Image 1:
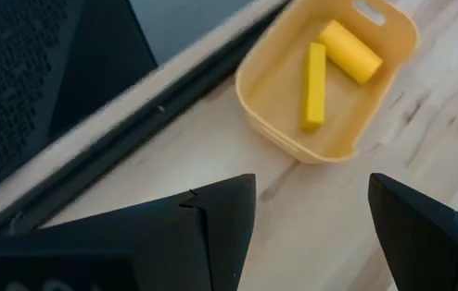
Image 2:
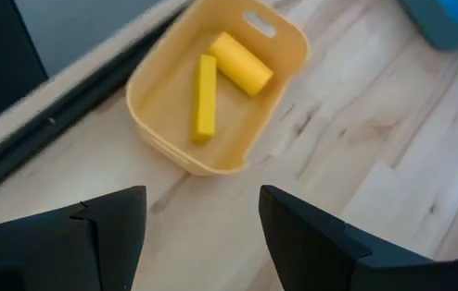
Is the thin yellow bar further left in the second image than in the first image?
Yes

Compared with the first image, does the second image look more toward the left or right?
Right

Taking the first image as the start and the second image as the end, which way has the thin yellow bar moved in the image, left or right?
Left

